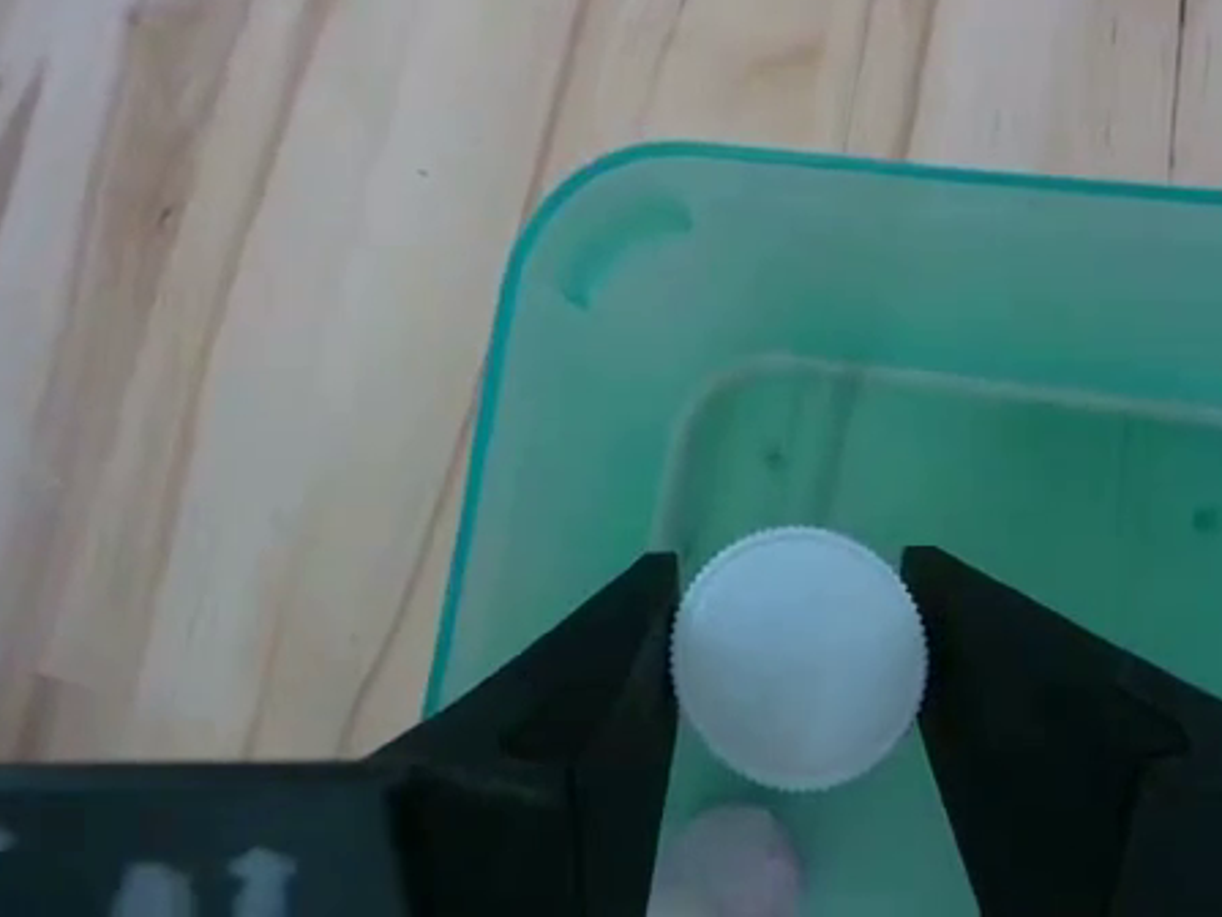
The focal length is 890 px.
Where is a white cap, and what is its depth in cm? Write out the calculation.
Position in the image: (795, 631)
Endpoints: (706, 564), (891, 750)
Size in the image = √((891 − 706)² + (750 − 564)²) = 262 px
Real size ≈ 2.6 cm
Distance from the camera = focal length × real size / size in the image = 890 × 2.6 / 262 = 8.8 cm
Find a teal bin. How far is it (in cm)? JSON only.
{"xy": [1196, 399], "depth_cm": 15.0}
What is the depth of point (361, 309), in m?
0.182
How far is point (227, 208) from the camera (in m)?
0.192
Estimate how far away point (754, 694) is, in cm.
9.0
